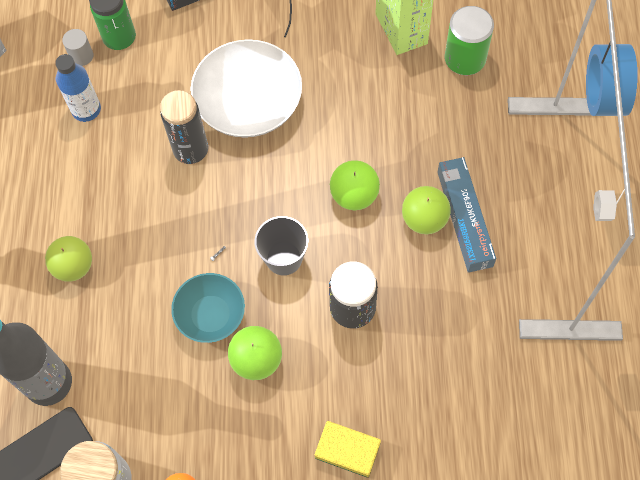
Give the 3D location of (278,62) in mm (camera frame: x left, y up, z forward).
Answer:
(73, 311, 1817)

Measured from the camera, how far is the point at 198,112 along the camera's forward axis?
165.9 cm

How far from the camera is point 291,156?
177.3cm

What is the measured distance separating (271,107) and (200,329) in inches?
16.44

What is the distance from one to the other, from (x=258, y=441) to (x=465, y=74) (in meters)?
0.732

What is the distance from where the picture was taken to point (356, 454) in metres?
1.548

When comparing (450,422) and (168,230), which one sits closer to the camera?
(450,422)

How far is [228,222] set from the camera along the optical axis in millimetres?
1729

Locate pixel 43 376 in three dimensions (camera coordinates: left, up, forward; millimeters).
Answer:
(402, -198, 1505)

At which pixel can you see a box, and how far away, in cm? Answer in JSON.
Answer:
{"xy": [466, 215], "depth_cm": 168.1}

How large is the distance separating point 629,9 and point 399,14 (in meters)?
0.450

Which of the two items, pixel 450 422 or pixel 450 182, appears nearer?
pixel 450 422

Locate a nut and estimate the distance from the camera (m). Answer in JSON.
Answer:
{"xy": [605, 205], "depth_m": 1.364}

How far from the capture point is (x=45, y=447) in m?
1.582

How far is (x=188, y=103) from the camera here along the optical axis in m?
1.643

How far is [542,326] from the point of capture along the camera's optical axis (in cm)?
163.4

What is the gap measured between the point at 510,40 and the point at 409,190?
1.150ft

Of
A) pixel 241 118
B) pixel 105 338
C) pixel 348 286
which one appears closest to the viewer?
pixel 348 286

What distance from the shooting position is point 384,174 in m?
1.756
